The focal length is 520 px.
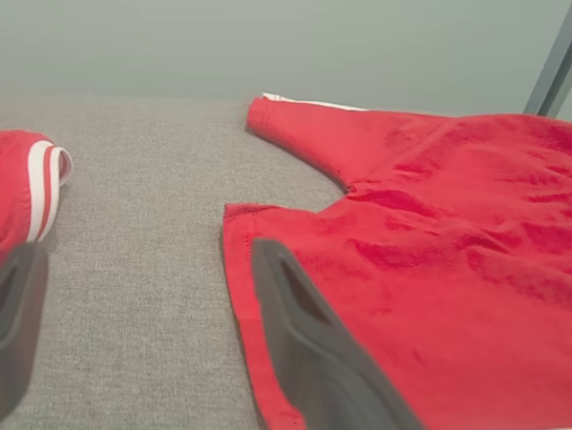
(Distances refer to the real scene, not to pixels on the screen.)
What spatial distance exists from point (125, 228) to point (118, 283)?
0.140 ft

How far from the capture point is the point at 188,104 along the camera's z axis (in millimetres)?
462

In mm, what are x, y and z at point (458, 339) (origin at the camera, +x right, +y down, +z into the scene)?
(75, 56, 263)

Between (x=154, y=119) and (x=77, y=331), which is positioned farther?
(x=154, y=119)

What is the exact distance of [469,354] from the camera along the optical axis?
25.7 cm

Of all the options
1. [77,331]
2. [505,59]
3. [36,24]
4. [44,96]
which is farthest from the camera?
[505,59]

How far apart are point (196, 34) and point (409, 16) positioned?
30.4 centimetres

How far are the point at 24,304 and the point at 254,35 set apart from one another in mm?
709

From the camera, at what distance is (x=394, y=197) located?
0.342 m

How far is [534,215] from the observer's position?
14.04 inches

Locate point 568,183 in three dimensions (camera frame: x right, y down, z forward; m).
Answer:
(0.179, -0.021, 0.386)

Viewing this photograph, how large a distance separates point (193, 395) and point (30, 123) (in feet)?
0.894

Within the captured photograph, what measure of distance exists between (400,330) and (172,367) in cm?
10.7

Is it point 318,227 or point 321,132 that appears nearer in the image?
point 318,227

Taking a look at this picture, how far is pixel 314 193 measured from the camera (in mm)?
348

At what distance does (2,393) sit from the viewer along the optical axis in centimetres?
7.0

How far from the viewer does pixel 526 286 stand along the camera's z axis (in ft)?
0.975

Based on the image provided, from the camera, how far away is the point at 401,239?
30.0 cm

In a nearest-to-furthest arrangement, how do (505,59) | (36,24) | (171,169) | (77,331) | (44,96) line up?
1. (77,331)
2. (171,169)
3. (44,96)
4. (36,24)
5. (505,59)

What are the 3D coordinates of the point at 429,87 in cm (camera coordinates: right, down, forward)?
(21.3, -19.5, 85.6)

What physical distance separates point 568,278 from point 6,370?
0.290 m

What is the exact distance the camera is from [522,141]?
0.434 metres

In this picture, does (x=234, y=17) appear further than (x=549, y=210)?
Yes
